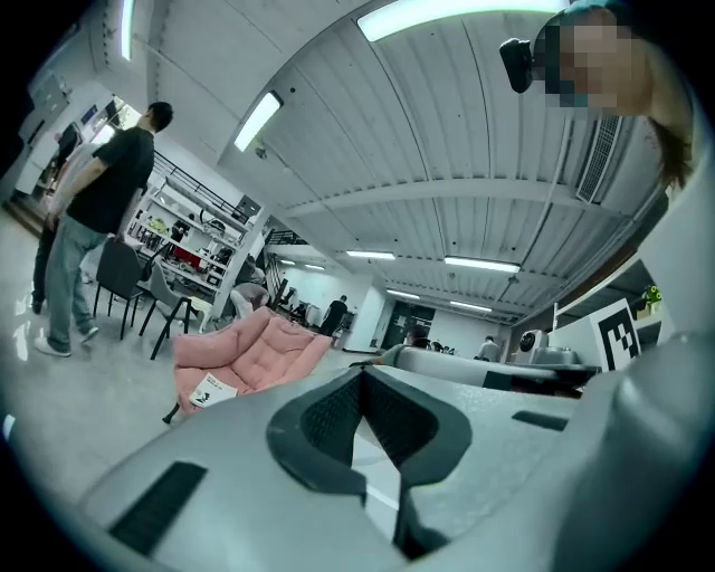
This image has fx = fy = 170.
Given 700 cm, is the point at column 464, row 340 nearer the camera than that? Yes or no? Yes
